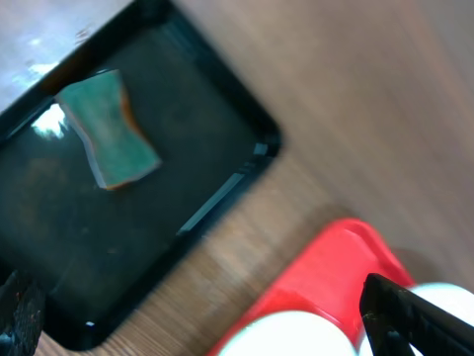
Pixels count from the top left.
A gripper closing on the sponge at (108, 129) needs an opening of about 4.7 cm.
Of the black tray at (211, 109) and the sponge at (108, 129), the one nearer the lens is the sponge.
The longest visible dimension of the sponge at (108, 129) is 9.2 cm.
